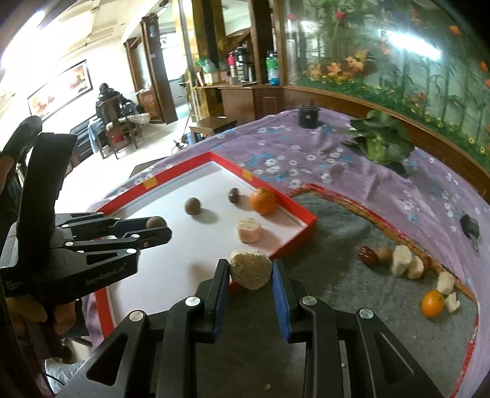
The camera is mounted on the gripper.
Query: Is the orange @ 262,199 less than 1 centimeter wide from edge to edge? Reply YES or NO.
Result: NO
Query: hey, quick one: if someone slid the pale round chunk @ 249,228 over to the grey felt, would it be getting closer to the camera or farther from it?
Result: Closer
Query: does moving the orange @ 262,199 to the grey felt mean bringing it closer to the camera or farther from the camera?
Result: Closer
